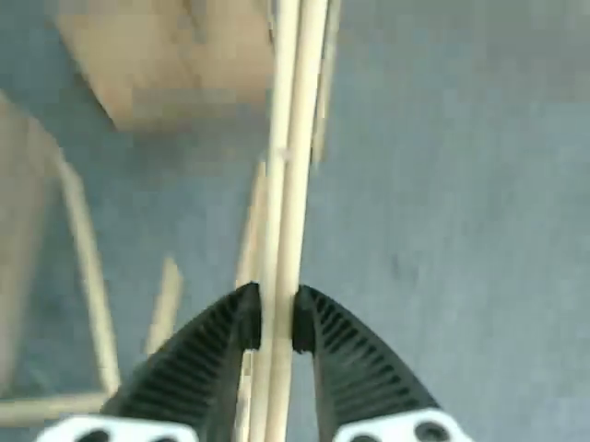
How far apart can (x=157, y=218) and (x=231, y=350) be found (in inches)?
5.63

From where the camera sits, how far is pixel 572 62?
0.290m

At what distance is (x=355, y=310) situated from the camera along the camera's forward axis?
0.750ft

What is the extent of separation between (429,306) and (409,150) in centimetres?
9.4

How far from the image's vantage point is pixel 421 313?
23.5 cm

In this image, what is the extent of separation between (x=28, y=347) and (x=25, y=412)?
2.9 centimetres

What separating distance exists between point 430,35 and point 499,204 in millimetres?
120

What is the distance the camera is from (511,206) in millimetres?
259

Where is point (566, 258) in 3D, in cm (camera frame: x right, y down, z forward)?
(16.1, 2.3, 25.8)

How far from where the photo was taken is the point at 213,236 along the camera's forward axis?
8.88 inches

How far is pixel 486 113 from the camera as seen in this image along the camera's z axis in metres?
0.270

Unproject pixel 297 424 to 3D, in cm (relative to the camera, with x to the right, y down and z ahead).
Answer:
(-0.4, 10.2, 21.0)

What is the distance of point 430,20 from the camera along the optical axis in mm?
278

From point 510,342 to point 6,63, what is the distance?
1.057ft

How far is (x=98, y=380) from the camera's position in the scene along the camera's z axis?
20.1 cm

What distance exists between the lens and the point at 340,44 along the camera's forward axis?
0.263 m

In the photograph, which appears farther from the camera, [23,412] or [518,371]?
[518,371]

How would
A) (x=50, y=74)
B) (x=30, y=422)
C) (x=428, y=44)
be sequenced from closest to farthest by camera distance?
(x=30, y=422) < (x=50, y=74) < (x=428, y=44)

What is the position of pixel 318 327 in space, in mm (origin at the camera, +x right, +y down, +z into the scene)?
(3, 28, 108)

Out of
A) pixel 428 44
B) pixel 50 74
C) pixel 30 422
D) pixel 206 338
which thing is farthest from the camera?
pixel 428 44

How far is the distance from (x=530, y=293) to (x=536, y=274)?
0.012 meters

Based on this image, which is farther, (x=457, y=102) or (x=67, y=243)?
(x=457, y=102)
